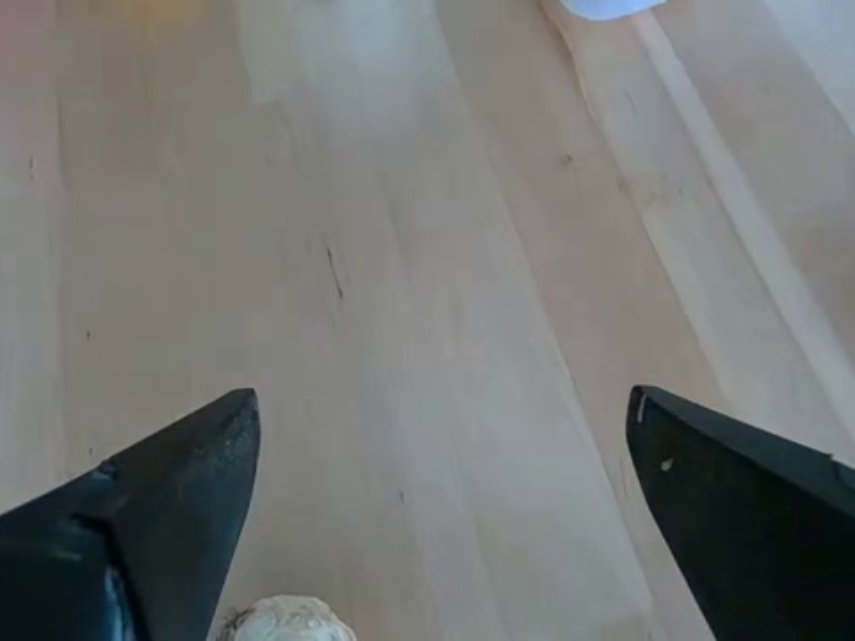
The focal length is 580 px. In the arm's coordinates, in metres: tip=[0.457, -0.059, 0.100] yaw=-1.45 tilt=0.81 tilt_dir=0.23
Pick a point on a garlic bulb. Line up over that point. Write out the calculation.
Garlic bulb: pixel (305, 613)
Where the gripper would land: (447, 493)
Error right in the image ≈ -0.042 m
Error up in the image ≈ -0.036 m
Image right, in the arm's axes = (cos(yaw), sin(yaw)) = (cos(-1.45), sin(-1.45)) = (0.121, -0.993)
Image up, in the arm's axes = (-sin(yaw), cos(yaw)) = (0.993, 0.121)
Move = error right × image right + error up × image up = -0.042 × (0.121, -0.993) + (-0.036) × (0.993, 0.121) = (-0.041, 0.037) m
New position = tip + move = (0.457, -0.059) + (-0.041, 0.037) = (0.416, -0.022) m
Length of the move = √((-0.041)² + 0.037²) = 0.055 m
Lined up already (within 0.02 m)? 0.055 ≥ 0.02, so no
